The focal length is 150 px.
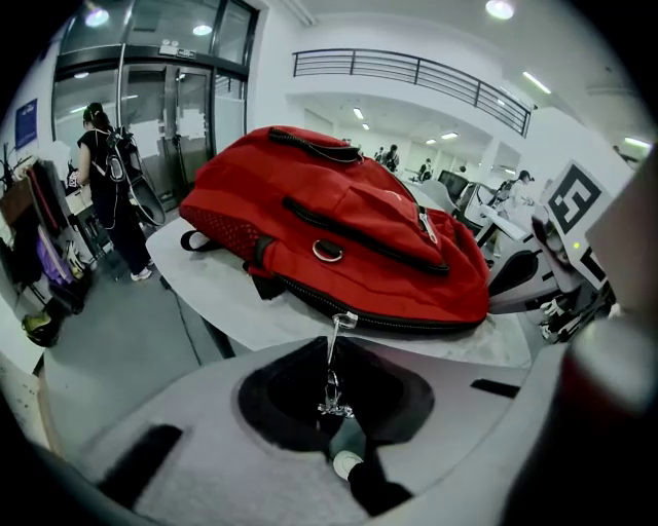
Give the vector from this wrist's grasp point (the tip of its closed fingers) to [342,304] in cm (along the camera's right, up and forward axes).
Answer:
(0.3, 1.9, 1.5)

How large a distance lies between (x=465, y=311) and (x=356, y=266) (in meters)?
0.128

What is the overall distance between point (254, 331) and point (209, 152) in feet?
11.673

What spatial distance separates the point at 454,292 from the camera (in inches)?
5.70

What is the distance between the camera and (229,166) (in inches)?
5.11

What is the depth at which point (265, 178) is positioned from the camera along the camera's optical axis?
132 millimetres

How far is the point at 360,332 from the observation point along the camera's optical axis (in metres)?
0.131

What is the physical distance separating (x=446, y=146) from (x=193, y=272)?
19.902 feet

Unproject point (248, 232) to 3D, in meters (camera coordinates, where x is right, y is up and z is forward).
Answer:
(-0.072, 0.027, 0.128)

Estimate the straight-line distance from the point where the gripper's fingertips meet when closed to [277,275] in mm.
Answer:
69

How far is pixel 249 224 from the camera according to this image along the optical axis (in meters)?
0.130

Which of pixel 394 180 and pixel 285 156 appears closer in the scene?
pixel 285 156

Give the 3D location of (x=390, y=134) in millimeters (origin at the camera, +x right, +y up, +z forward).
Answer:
(1850, 3911, 3747)

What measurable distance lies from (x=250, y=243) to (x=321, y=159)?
11.5 cm

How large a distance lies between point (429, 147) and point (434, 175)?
881mm

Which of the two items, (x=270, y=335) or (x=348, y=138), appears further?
(x=348, y=138)

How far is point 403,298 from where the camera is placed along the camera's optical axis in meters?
0.134

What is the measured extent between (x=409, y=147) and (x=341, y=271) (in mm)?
5671

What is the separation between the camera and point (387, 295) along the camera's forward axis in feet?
0.443

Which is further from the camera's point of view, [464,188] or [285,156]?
[464,188]

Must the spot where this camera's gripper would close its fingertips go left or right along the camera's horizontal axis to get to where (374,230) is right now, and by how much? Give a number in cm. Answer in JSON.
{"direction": "right", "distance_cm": 3.6}

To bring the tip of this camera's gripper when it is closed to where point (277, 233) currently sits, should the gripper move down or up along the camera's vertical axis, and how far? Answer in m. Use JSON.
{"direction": "up", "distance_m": 0.079}

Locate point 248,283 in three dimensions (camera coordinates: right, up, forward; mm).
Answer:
(-82, -21, 147)

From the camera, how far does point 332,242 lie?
16.2 cm

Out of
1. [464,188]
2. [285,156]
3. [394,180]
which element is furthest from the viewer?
[464,188]

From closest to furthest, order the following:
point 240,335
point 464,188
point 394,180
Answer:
1. point 240,335
2. point 394,180
3. point 464,188

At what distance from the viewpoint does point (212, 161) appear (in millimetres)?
135
